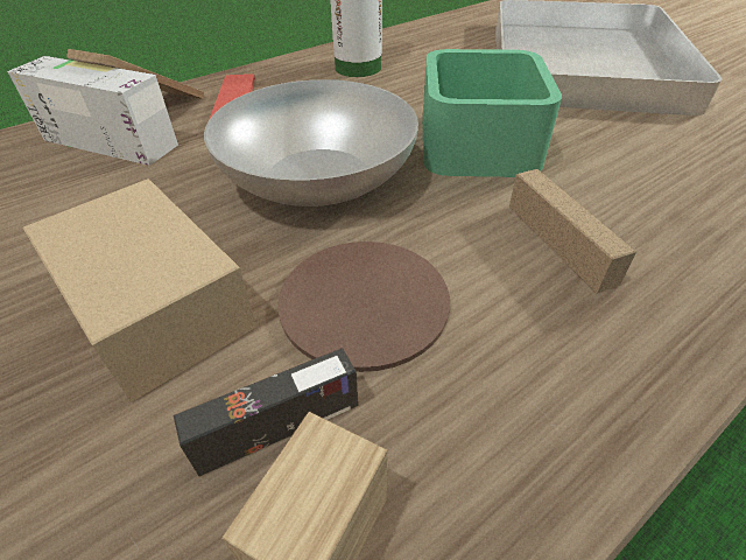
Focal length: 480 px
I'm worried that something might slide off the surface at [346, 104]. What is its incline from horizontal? 60°
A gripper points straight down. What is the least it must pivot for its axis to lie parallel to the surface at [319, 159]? 90°
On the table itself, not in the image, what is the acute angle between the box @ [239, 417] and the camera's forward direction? 64°
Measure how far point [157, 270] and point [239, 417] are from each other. 3.3 in
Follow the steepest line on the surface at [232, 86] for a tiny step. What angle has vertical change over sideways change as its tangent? 0°
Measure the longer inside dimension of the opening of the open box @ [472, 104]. 3.4 in
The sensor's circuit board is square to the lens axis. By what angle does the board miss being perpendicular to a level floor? 44°
